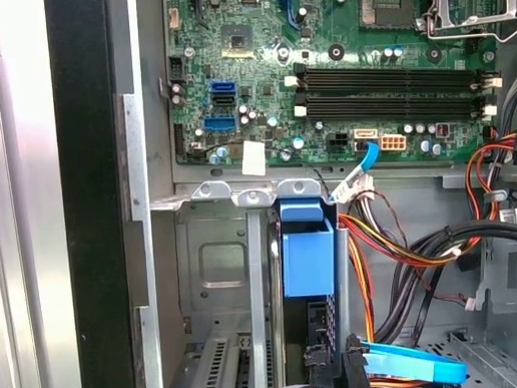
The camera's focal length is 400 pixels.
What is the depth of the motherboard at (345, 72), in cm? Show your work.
Actual size ≈ 24.0 cm
Endpoints: (168, 72), (494, 72)
Apparent size = 494 − 168 = 326 px
Distance from the camera = focal length × actual size / apparent size = 400 × 24.0 / 326 = 29.4 cm
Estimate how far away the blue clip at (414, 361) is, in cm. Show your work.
Actual size ≈ 1.4 cm
Endpoints: (412, 379), (416, 349)
Apparent size = √((416 − 412)² + (379 − 349)²) = 30 px
Distance from the camera = focal length × actual size / apparent size = 400 × 1.4 / 30 = 18.7 cm
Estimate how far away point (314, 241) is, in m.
0.16
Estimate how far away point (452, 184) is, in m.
0.32
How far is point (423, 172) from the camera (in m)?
0.32
